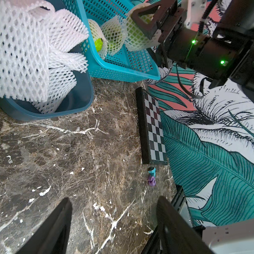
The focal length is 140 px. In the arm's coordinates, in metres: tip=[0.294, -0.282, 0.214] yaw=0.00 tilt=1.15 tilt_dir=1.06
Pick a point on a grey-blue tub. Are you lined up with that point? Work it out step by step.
Grey-blue tub: pixel (67, 105)
Spot straight below the gripper: (16, 200)
Error right in the image ≈ 0.048 m
Error up in the image ≈ 0.174 m
Image right, in the arm's axes = (cos(yaw), sin(yaw)) = (cos(0.00), sin(0.00)) = (1.000, 0.000)
Image up, in the arm's axes = (-sin(yaw), cos(yaw)) = (0.000, 1.000)
Move = error right × image right + error up × image up = 0.048 × (1.000, 0.000) + 0.174 × (0.000, 1.000) = (0.048, 0.174) m
Goal = tip + move = (0.294, -0.282) + (0.048, 0.174) = (0.342, -0.108) m
Length of the move = √(0.048² + 0.174²) = 0.180 m
Lined up (within 0.02 m)? 0.180 ≥ 0.02, so no
